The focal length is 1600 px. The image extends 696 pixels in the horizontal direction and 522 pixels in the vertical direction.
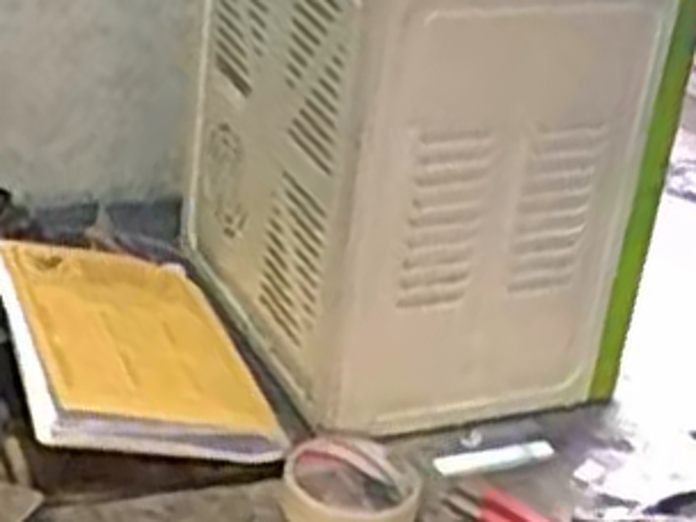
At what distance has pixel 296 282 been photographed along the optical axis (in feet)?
3.230

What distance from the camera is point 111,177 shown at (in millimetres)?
1293

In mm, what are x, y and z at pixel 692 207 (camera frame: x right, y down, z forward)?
(412, -64, 1909)

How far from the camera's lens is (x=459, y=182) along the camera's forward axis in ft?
2.996

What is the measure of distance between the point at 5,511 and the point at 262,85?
0.987 feet

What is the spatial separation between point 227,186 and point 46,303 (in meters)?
0.159

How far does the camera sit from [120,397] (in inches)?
35.59

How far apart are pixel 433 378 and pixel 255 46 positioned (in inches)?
9.14

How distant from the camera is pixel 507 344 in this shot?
38.28 inches

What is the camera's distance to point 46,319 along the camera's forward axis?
956 millimetres

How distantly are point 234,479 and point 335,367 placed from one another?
96 millimetres

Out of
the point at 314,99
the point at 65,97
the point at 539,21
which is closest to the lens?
the point at 539,21

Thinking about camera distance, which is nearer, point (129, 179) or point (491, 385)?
point (491, 385)

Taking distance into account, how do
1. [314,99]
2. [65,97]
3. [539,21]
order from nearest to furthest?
1. [539,21]
2. [314,99]
3. [65,97]

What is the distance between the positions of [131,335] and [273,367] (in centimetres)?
10.3

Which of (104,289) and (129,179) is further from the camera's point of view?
(129,179)

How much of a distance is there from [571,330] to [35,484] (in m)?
0.339

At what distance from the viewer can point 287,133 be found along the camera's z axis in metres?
0.962

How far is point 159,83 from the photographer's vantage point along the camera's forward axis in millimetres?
1275

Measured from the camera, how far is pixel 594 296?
99.3cm

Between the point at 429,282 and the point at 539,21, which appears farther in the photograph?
the point at 429,282

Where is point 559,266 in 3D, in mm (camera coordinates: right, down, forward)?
(128, 4, 964)

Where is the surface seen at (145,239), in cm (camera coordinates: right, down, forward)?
(-14.6, -1.6, 115.3)
